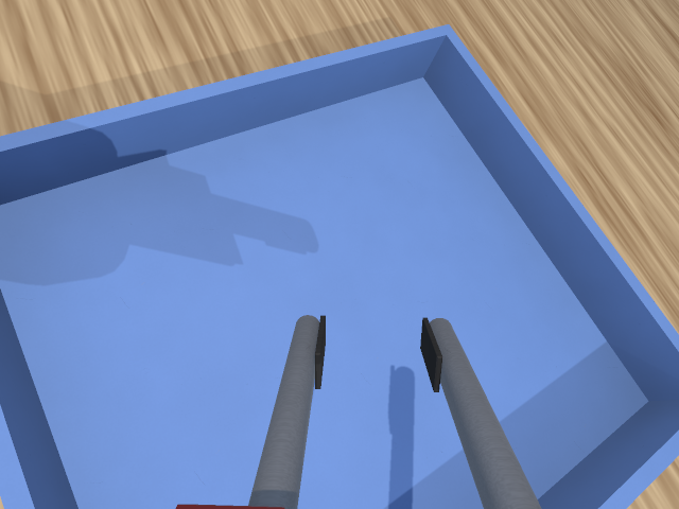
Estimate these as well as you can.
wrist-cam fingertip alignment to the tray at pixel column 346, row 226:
Left: 1 centimetre, then up: 2 centimetres.
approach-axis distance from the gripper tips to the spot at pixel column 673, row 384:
5 centimetres.
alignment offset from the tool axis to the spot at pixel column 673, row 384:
Right: 16 centimetres, then down: 6 centimetres.
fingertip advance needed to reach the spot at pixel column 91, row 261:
4 centimetres.
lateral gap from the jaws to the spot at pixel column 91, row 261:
Left: 13 centimetres.
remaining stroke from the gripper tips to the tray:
8 centimetres.
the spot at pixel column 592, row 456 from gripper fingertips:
14 centimetres.
